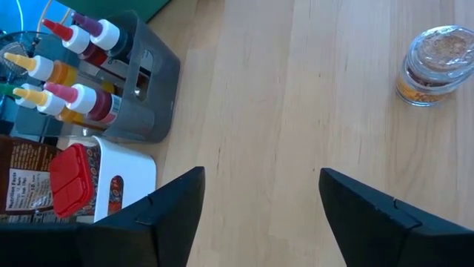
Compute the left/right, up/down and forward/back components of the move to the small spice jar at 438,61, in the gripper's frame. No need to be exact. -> Right 12cm; up 5cm; forward 6cm
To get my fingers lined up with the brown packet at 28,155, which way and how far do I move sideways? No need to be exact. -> Left 23cm
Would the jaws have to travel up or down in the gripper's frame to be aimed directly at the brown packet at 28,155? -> Down
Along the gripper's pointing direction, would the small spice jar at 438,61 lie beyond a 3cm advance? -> Yes
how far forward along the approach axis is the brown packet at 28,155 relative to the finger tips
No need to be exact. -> 13cm
